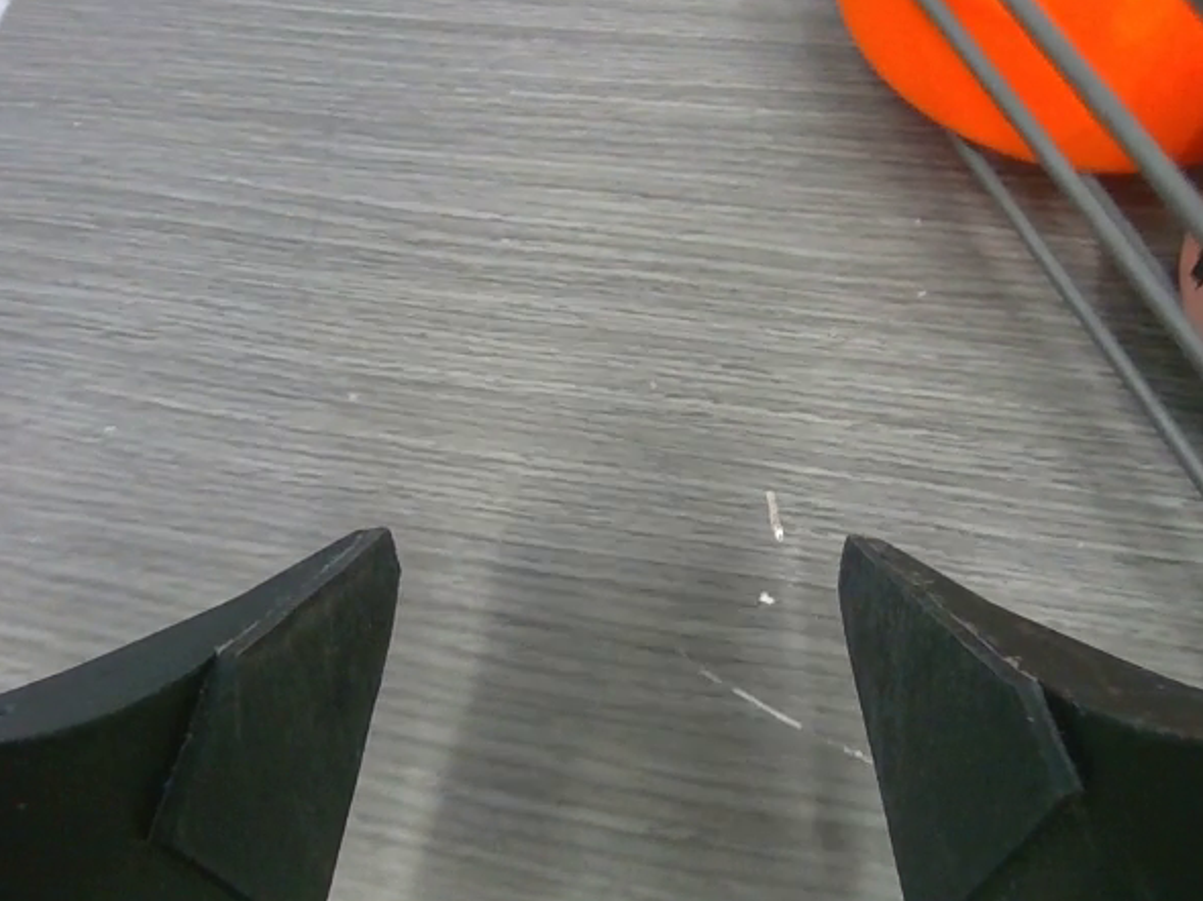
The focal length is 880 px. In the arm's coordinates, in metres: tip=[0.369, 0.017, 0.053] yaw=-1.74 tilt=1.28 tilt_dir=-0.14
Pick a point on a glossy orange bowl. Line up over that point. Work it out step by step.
Glossy orange bowl: pixel (1138, 39)
Where the gripper would land: (632, 609)
Error right in the picture ≈ 0.096 m
Error up in the picture ≈ 0.086 m
Picture right, in the arm's axes = (cos(yaw), sin(yaw)) = (cos(-1.74), sin(-1.74)) = (-0.168, -0.986)
Picture up, in the arm's axes = (-sin(yaw), cos(yaw)) = (0.986, -0.168)
Move = error right * picture right + error up * picture up = 0.096 * (-0.168, -0.986) + 0.086 * (0.986, -0.168) = (0.069, -0.109) m
Target = tip + move = (0.369, 0.017) + (0.069, -0.109) = (0.438, -0.092) m
Distance to move = sqrt(0.069^2 + (-0.109)^2) = 0.129 m
Lined up to begin with (within 0.02 m)? 0.129 >= 0.02, so no
